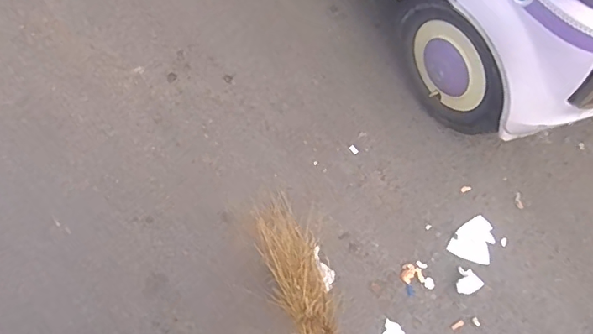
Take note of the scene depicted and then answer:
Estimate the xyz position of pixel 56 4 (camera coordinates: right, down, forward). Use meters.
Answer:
(-0.787, -0.533, 1.555)

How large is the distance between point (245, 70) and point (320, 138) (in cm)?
31.5

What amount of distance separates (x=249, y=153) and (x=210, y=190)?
0.160m

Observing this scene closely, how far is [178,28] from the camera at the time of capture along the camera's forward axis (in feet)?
5.054

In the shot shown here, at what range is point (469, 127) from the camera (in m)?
1.262

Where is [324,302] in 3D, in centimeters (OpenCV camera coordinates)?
(6.1, 29.5, 103.2)

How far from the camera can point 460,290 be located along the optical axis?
121.2cm

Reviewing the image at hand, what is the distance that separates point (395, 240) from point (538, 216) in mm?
410

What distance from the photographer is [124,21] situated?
153.6 cm

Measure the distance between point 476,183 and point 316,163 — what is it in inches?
17.99

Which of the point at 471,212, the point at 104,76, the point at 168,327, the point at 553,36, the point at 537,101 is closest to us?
the point at 553,36

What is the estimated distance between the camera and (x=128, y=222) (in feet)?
4.183

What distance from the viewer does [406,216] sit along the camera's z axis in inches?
51.23

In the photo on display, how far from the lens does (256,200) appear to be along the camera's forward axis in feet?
4.215

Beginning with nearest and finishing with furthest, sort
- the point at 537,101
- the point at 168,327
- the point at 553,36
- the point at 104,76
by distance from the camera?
the point at 553,36
the point at 537,101
the point at 168,327
the point at 104,76

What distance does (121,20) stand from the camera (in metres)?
1.538

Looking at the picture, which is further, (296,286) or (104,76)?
(104,76)

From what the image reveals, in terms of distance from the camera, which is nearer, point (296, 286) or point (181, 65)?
point (296, 286)

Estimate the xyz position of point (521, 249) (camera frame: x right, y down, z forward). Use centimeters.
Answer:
(60.5, 22.3, 127.6)

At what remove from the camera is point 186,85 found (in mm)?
1438

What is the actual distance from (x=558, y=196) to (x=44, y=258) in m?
1.406

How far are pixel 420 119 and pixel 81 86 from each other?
3.389 ft
